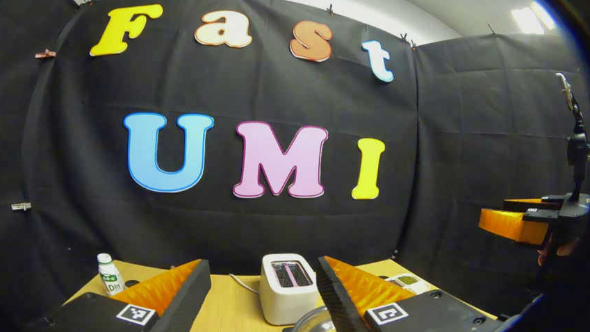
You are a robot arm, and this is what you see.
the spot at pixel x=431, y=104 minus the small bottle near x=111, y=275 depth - 68.3 cm
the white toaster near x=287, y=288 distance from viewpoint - 42.4 cm
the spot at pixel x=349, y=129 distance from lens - 93.8 cm
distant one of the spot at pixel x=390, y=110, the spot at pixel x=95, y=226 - the spot at pixel x=390, y=110
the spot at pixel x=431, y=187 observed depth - 99.2 cm
